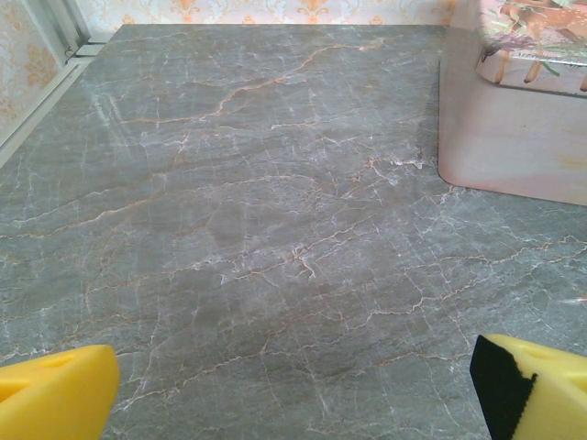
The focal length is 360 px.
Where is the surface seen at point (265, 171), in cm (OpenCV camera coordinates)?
(-1.6, -3.3, 24.6)

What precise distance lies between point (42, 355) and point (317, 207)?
6.45 inches

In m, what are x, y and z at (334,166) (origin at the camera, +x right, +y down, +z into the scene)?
(0.031, -0.037, 0.247)

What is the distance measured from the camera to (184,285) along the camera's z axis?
0.194m

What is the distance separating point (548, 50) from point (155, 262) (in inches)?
8.77

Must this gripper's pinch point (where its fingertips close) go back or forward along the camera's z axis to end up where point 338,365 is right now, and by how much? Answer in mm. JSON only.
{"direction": "forward", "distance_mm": 71}

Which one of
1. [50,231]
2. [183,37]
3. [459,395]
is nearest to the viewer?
[459,395]

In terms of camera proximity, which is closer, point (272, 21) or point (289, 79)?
point (289, 79)

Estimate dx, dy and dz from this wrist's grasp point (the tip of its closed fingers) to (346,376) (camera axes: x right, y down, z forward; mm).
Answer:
(25, 35, 68)

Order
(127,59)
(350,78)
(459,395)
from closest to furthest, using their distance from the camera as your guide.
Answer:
(459,395), (350,78), (127,59)

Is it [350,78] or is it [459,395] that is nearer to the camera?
[459,395]

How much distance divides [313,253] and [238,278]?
0.043 metres

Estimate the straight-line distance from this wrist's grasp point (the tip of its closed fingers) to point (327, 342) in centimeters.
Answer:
8.3

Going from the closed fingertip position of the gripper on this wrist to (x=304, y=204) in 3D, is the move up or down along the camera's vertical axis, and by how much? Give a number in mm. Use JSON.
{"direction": "up", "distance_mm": 45}

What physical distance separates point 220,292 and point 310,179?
9.6cm

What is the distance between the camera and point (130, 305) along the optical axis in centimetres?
18.8

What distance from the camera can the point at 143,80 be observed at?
328 mm

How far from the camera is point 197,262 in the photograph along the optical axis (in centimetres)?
20.3

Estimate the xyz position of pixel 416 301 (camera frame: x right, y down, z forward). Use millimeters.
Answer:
(65, 41, 183)

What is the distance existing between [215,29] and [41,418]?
15.87 inches

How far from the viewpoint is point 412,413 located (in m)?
0.151

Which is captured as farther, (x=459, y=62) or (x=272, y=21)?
(x=272, y=21)

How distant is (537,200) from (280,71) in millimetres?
229

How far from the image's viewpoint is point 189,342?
17.4 centimetres

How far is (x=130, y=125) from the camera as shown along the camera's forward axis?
285 mm

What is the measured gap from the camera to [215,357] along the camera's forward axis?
169mm

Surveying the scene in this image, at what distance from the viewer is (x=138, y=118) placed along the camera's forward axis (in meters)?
0.290
